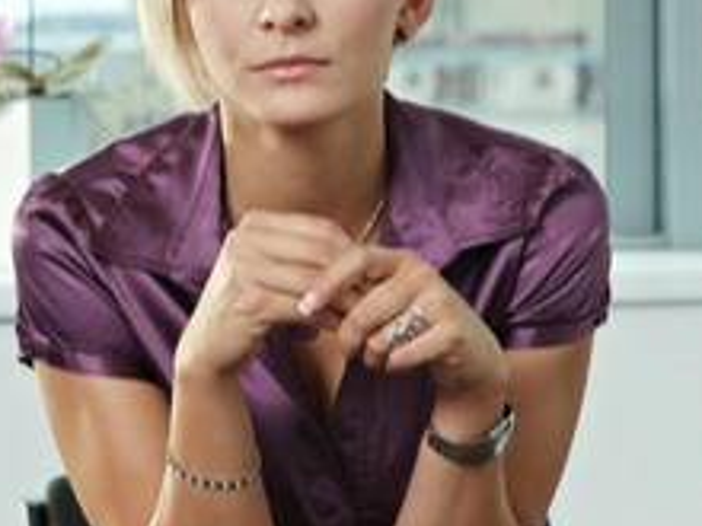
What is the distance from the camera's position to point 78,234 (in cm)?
263

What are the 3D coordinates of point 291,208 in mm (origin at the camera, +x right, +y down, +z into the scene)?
(-55, -51, 2690)

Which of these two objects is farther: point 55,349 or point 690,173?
point 690,173

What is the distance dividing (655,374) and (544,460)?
1904 millimetres

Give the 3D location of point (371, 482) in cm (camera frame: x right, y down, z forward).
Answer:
(2, 20, 256)

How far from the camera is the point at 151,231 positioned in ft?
8.62

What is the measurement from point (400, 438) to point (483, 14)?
242 cm

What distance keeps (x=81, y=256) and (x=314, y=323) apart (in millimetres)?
281

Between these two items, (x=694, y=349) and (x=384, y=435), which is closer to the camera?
(x=384, y=435)

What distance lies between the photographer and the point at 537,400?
260 centimetres

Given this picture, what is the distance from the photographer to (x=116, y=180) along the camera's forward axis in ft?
8.78

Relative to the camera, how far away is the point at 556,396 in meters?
2.62

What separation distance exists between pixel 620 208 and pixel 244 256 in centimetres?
252

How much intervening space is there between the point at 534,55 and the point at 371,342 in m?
2.55

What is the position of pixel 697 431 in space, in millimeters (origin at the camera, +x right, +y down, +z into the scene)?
(540, 264, 4510)

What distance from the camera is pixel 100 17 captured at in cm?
481

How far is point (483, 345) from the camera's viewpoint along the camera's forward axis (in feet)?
8.00

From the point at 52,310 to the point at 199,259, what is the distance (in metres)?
0.14

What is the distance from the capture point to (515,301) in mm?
2630

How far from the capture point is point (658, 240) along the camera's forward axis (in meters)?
4.87
